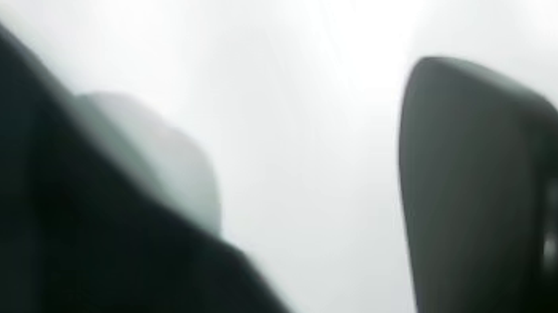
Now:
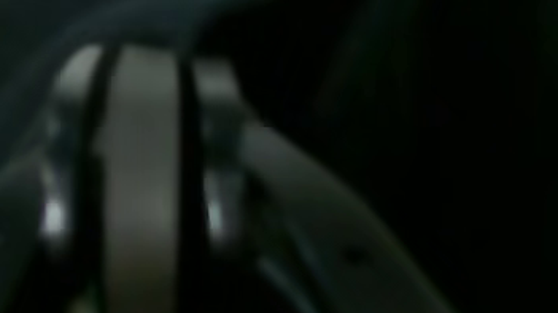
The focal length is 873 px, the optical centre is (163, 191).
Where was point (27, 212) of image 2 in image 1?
on the gripper
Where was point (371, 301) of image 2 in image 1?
on the gripper
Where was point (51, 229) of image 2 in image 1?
on the gripper
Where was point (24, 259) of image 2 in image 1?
on the gripper
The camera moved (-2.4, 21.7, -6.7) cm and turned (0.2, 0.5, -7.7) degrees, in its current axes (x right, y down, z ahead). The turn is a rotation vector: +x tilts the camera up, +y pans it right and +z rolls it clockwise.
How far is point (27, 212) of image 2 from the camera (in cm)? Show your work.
Match in image 1: it moves with the camera, so can't triangulate
Depth by eye ≈ 9.2 cm
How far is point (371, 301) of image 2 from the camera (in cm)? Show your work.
Match in image 1: it moves with the camera, so can't triangulate
Depth by eye ≈ 7.8 cm
